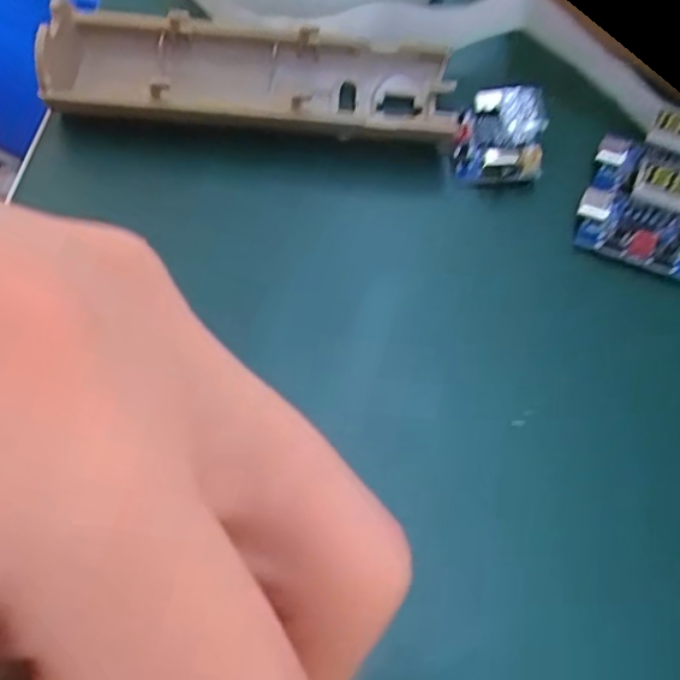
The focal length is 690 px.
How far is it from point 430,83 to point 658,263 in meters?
0.080

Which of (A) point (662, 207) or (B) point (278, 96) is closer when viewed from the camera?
(A) point (662, 207)

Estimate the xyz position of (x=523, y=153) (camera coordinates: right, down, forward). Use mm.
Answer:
(47, -48, 179)

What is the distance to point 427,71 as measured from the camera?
0.198 meters

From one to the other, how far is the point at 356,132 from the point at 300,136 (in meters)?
0.015

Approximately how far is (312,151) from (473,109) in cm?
4.7

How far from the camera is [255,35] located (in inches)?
7.59

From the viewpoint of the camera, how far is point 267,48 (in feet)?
0.626

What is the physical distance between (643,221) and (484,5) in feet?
0.256

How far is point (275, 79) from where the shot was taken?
191 millimetres

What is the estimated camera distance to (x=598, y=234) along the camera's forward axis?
0.173m

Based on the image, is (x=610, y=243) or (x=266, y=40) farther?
(x=266, y=40)

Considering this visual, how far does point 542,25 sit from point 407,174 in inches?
2.81

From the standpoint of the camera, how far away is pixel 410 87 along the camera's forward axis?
0.197 m

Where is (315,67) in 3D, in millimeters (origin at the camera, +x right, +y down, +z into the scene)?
(-7, -74, 190)

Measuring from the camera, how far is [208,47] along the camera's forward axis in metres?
0.192

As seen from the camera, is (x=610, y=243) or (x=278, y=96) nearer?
(x=610, y=243)

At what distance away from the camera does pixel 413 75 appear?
0.648ft

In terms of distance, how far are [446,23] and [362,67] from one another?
0.028 meters

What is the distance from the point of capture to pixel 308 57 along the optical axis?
19.3 cm

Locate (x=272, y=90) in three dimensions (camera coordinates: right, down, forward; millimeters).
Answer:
(-19, -68, 190)
